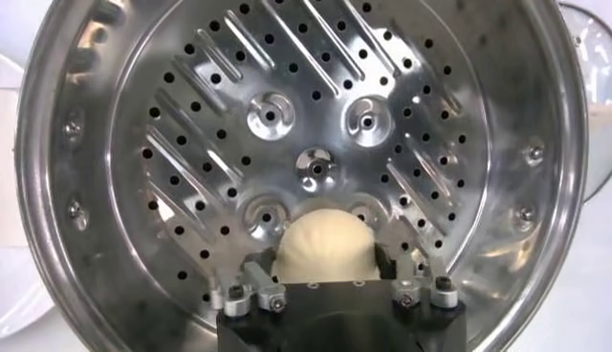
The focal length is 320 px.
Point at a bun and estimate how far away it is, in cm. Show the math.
Position in the image: (325, 248)
Edges: (278, 248), (374, 243)
Apparent size = √((374 - 278)² + (248 - 243)²) = 96 px
True size ≈ 7.0 cm
Distance = focal length · true size / apparent size = 320 · 7.0 / 96 = 23.3 cm
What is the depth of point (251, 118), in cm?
21.9
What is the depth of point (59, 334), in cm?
36.4
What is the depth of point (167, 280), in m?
0.221
